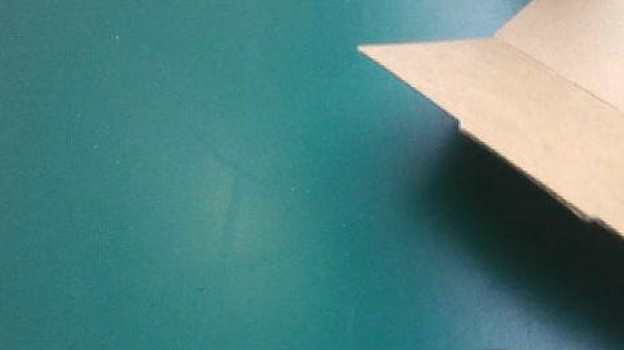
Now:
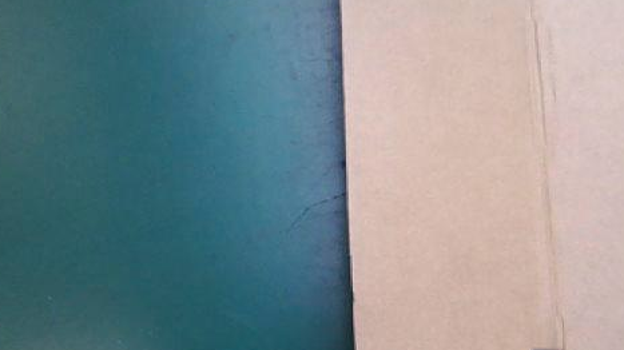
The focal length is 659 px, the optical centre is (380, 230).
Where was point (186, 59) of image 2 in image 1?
[424, 9]
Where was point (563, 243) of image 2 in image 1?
out of view
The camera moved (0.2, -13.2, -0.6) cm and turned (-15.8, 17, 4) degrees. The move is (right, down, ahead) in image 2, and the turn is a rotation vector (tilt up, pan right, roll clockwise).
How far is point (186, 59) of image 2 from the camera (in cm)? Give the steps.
Same point in image 1: (424, 9)
Lens distortion: small
Without the rotation = (424, 9) rotated by (15.8, -17, -4) degrees = (190, -228)
Shift in y = -228 - 59 = -287 px
Pixels from centre = -228 - 230 = -458 px
Depth = (focal length * move down - pixels from centre * move ahead) / shift = (659 * (-13.2) - (-458) * (-0.6)) / (-287) = (-8698.8 - 274.8) / (-287) = -8973.6 / (-287) = 31.3 cm
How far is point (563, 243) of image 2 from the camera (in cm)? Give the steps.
Same point in image 1: out of view, so can't triangulate
Depth by eye: about 30.6 cm
